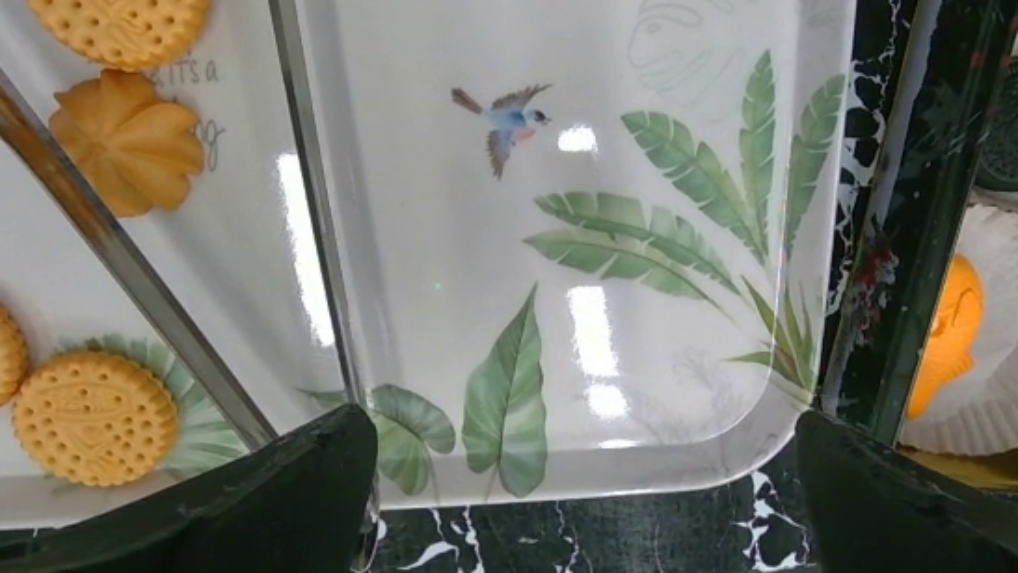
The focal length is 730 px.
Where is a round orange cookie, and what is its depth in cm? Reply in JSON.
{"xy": [13, 354], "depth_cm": 22.6}
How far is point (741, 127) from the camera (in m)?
0.25
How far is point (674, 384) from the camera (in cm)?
27.1
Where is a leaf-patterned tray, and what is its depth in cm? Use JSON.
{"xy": [581, 75], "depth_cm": 23.3}
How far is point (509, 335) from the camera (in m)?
0.26
